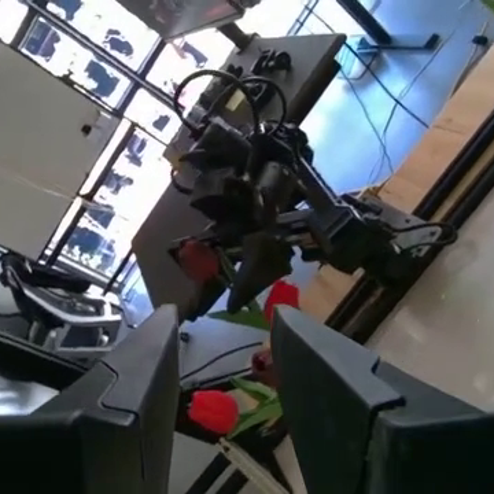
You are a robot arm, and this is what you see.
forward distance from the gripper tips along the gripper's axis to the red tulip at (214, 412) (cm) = 25
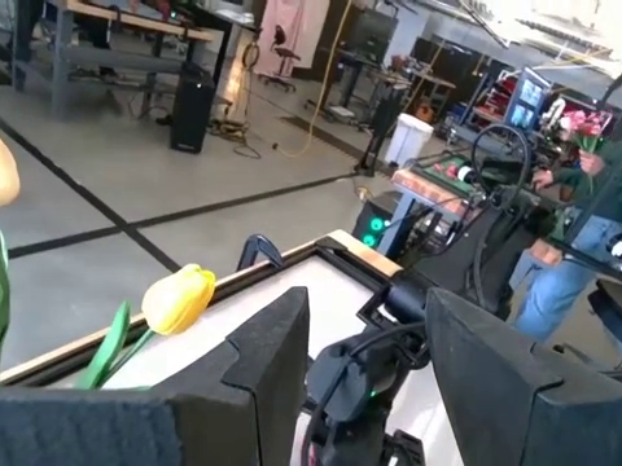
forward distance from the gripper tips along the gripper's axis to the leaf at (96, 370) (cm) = 11
